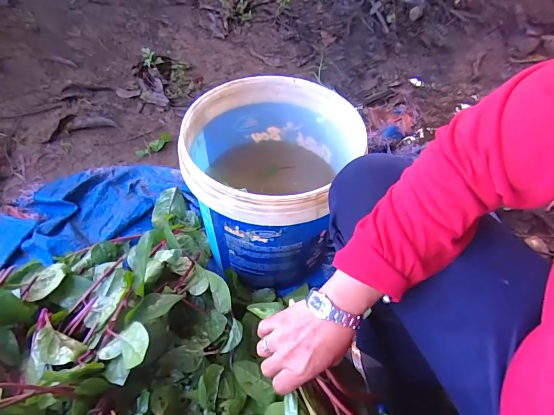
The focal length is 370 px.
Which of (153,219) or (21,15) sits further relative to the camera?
(21,15)

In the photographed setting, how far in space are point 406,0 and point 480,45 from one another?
32.2 cm

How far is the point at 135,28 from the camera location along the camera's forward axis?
1.359 meters

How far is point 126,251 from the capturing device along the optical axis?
774 mm

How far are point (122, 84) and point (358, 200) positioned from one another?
3.247 ft

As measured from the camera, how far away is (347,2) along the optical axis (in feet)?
4.616

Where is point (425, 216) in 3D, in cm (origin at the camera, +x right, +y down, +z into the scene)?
(14.1, 0.8, 35.2)

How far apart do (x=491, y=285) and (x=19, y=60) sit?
144.4cm

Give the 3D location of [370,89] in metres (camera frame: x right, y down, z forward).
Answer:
(0.303, -0.382, 1.195)

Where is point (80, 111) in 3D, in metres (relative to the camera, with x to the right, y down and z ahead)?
(-0.578, -0.283, 1.067)

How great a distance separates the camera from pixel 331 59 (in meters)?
1.260

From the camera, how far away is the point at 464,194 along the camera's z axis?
0.349 m

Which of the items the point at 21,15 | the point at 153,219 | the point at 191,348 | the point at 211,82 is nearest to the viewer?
the point at 191,348

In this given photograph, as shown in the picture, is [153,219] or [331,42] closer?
[153,219]

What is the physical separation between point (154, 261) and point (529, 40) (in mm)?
1491

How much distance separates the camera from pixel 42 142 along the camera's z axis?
99.4 cm

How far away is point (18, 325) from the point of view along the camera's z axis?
581 mm

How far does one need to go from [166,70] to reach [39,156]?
18.10 inches

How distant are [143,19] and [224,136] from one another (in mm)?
971

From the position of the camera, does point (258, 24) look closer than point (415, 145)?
No

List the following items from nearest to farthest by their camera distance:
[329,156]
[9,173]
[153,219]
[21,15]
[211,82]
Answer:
[329,156], [153,219], [9,173], [211,82], [21,15]

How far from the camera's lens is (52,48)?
4.105ft

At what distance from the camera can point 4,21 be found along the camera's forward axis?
4.300ft
